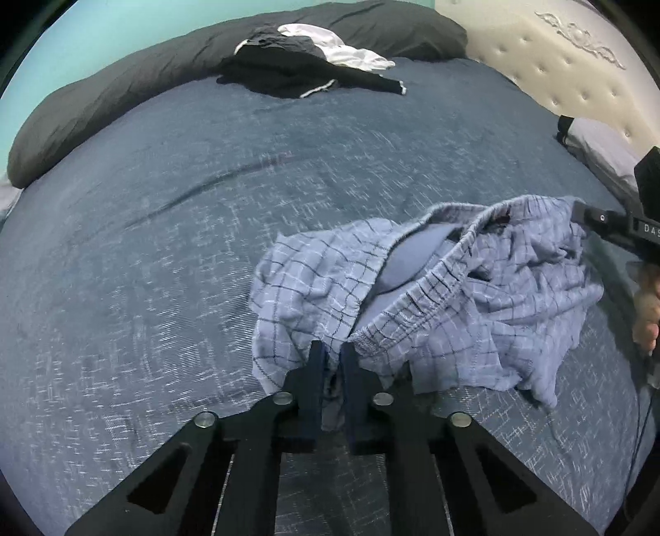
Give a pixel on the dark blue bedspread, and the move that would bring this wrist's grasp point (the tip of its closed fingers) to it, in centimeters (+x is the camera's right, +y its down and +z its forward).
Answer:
(165, 248), offset (-14.2, -6.4, 5.4)

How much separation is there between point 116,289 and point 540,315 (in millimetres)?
330

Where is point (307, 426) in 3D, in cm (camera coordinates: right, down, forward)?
(-0.7, 4.2, 6.6)

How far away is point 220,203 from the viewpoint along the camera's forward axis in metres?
0.211

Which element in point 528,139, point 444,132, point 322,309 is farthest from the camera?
point 528,139

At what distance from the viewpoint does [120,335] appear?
5.63 inches

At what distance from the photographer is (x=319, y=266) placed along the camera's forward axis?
13.6 cm

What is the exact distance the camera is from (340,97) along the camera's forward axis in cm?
36.6

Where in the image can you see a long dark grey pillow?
(103, 107)

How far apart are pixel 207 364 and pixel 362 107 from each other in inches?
16.19

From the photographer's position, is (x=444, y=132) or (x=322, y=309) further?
(x=444, y=132)

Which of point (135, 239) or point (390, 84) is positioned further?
point (390, 84)

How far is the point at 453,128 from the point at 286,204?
31.0cm

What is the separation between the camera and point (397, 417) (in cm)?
6.5

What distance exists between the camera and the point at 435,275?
11.8 centimetres

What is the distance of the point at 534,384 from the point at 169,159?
0.443 m

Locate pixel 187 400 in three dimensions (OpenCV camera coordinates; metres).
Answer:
(-0.092, 0.075, 0.131)

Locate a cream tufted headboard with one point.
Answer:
(557, 62)

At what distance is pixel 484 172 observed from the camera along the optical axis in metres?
0.257

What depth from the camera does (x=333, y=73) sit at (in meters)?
0.372
